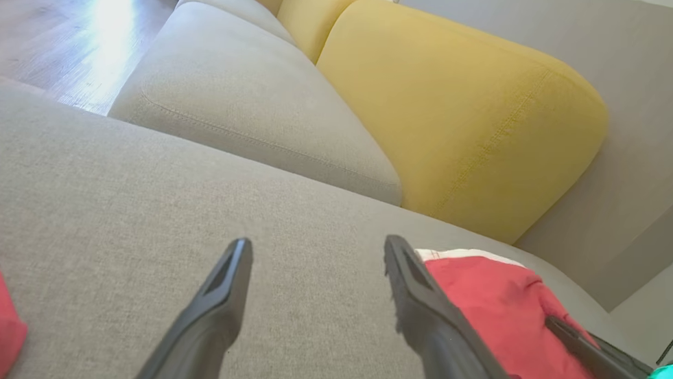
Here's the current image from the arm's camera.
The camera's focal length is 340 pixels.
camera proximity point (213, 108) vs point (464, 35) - Point (213, 108).
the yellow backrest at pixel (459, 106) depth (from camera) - 71.9 cm.
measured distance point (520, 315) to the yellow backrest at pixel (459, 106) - 52.8 cm.
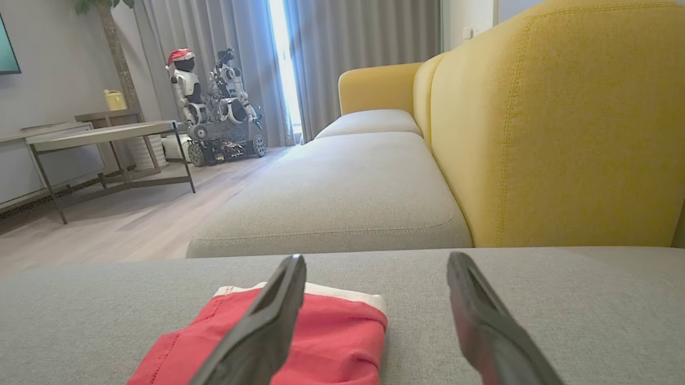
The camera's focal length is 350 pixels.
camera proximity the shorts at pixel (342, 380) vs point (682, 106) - The shorts at pixel (342, 380).
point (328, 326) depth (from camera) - 24.4 cm.
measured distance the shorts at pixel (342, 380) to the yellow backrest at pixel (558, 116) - 46.6 cm.
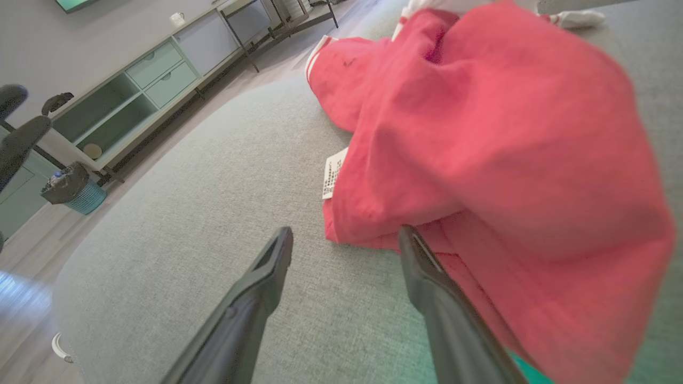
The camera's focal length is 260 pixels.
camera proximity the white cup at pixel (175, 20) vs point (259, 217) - Point (259, 217).
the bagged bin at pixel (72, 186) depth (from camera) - 141.5 cm.
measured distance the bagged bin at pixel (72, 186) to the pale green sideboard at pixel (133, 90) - 74.1 cm.
